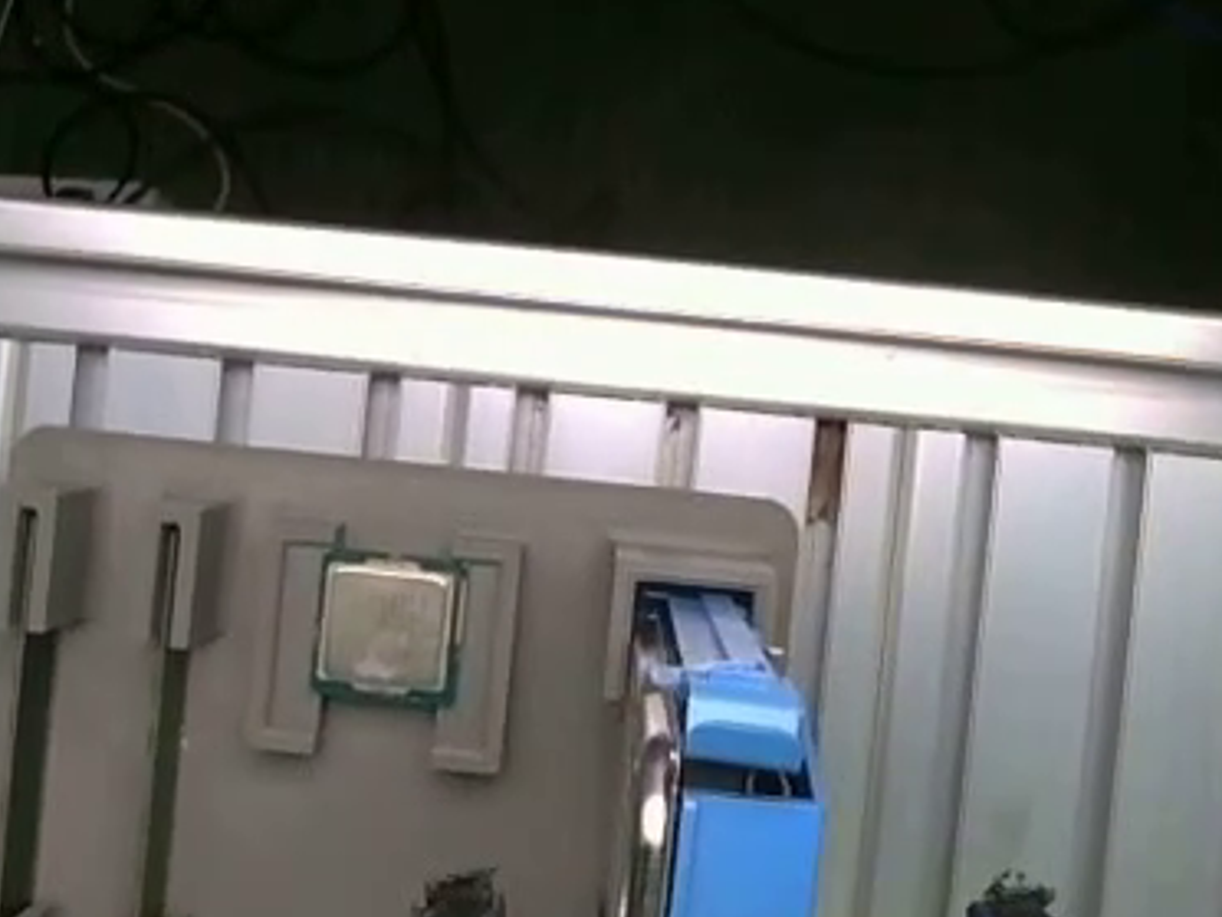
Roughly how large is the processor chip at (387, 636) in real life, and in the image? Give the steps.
True span: about 3.5 cm
Endpoints: (382, 698), (394, 561)
Apparent span = sqrt((394 - 382)^2 + (698 - 561)^2) = 138 px
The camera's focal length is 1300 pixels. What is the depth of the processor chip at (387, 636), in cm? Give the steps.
Distance from the camera = focal length * true span / apparent span = 1300 * 3.5 / 138 = 33.0 cm
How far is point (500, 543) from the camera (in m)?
0.328
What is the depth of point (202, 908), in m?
0.338
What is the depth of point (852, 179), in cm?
115.9
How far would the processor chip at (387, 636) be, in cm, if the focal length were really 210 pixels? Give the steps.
Distance from the camera = focal length * true span / apparent span = 210 * 3.5 / 138 = 5.3 cm
